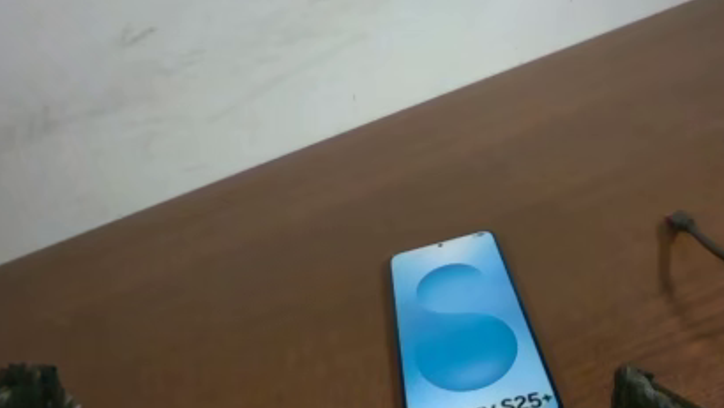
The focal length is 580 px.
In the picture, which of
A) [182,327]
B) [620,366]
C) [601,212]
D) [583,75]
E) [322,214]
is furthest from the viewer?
[583,75]

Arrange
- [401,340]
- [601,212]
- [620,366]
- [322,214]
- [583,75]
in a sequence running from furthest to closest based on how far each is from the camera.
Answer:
[583,75]
[322,214]
[601,212]
[401,340]
[620,366]

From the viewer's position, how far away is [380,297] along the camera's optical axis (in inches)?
15.35

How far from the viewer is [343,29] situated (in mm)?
596

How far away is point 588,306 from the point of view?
33.0 centimetres

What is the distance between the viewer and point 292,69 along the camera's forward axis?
1.972 feet

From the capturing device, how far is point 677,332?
29.8cm

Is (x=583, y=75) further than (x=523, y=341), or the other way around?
(x=583, y=75)

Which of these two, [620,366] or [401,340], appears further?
[401,340]

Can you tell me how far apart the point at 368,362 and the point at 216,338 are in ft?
0.402

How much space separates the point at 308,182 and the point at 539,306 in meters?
0.287

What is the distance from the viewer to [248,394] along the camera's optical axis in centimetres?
34.8

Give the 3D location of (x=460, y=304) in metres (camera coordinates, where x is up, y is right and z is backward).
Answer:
(-0.061, 0.059, -0.348)

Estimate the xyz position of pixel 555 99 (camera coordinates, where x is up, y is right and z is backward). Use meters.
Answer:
(0.102, 0.188, -0.562)

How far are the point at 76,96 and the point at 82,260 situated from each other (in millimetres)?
164

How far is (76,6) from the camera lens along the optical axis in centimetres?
52.8

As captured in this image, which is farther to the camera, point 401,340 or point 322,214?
point 322,214

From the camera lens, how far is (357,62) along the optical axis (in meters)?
0.615

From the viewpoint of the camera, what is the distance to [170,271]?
501 millimetres

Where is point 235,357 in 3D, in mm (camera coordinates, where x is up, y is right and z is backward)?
(-102, -84, -380)

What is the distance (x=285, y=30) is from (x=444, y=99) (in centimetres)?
18.9

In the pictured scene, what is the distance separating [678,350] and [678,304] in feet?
0.109

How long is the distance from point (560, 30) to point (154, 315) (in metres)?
0.524
